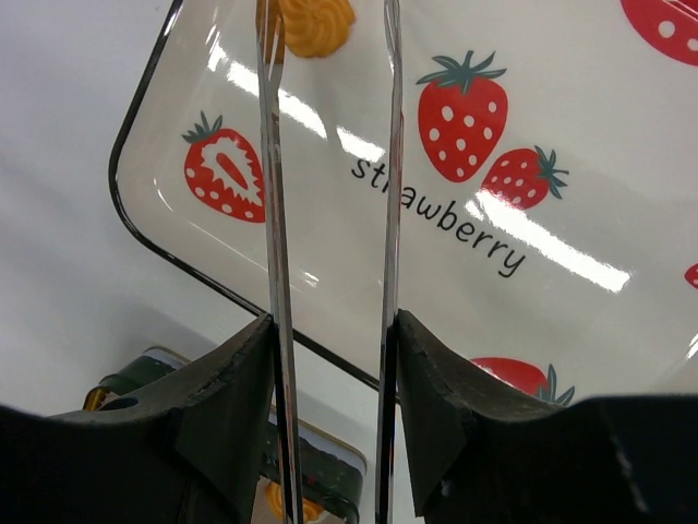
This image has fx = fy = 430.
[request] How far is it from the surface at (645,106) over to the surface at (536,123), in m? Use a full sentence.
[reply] The distance separating the surface at (645,106) and the surface at (536,123) is roughly 0.051m.
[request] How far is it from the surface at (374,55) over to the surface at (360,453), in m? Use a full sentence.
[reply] The distance separating the surface at (374,55) and the surface at (360,453) is roughly 0.240m.
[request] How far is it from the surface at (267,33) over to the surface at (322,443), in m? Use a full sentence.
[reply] The distance separating the surface at (267,33) and the surface at (322,443) is roughly 0.242m.
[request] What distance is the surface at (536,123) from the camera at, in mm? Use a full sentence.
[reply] Relative to the camera, the surface at (536,123) sits at a depth of 220mm.
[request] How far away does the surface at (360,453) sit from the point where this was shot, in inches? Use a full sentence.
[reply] The distance between the lens and the surface at (360,453) is 11.1in.
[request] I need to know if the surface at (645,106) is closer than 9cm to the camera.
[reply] No
